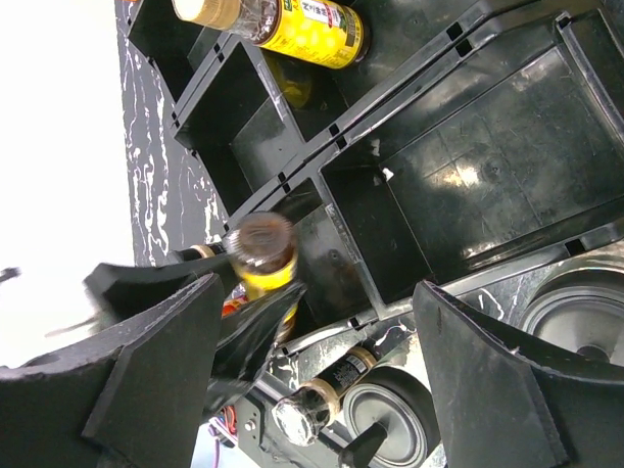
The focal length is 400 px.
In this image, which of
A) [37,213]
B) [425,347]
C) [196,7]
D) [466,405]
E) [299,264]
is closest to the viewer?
[466,405]

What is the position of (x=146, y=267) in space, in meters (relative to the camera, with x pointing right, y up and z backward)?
(-0.109, -0.022, -0.264)

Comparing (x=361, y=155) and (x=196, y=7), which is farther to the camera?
(x=361, y=155)

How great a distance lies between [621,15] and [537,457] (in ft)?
0.837

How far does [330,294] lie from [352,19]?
0.245 metres

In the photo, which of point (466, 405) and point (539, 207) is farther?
point (539, 207)

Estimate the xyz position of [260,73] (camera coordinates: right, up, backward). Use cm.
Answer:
(-3.8, 11.8, -29.6)

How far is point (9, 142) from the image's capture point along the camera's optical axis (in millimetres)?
564

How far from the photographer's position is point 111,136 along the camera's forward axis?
649 millimetres

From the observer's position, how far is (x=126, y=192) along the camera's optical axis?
0.665 meters

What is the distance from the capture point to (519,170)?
262 millimetres

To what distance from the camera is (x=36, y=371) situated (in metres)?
0.064

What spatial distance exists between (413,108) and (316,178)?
0.078 m

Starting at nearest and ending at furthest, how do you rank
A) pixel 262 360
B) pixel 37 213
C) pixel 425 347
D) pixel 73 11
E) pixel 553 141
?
pixel 425 347
pixel 553 141
pixel 262 360
pixel 73 11
pixel 37 213

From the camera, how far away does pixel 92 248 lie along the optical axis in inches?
27.52

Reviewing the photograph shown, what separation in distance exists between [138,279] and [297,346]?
0.147 m

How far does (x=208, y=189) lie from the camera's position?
505 mm

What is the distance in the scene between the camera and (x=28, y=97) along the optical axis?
562mm

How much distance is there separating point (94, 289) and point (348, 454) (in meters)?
0.174

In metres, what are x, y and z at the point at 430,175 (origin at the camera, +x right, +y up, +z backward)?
(0.090, 0.045, -0.304)

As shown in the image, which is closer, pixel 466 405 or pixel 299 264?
pixel 466 405

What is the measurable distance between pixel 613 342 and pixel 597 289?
2.2 cm

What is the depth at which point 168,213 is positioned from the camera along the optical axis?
585mm
